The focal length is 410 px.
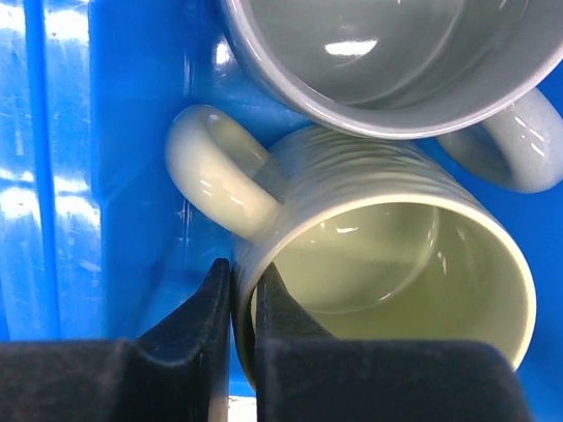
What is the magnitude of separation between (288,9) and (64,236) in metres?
0.129

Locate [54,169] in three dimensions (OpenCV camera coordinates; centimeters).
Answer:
(-4.4, -0.8, 7.6)

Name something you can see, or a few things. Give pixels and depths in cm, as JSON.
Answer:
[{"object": "grey mug", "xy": [387, 34], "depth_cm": 17.0}, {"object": "pale green mug", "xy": [387, 263], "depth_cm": 18.8}]

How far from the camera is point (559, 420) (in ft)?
0.413

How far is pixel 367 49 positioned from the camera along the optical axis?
17.2 cm

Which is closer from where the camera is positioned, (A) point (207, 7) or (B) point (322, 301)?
(A) point (207, 7)

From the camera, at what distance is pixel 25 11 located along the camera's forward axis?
67mm

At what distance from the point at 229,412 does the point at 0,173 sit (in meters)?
0.220

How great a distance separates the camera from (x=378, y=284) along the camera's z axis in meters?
0.190

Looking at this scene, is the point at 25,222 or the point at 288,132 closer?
the point at 25,222

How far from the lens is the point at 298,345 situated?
0.112ft

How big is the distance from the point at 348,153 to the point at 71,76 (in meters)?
0.086

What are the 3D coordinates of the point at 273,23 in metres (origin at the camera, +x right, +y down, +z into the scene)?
(-0.003, -0.077, 0.166)

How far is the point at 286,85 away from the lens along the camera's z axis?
0.096 m

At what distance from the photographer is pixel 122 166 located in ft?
0.301

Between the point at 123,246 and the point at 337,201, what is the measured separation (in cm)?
5.5

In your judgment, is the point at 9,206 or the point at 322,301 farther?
the point at 322,301

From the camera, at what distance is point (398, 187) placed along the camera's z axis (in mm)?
108
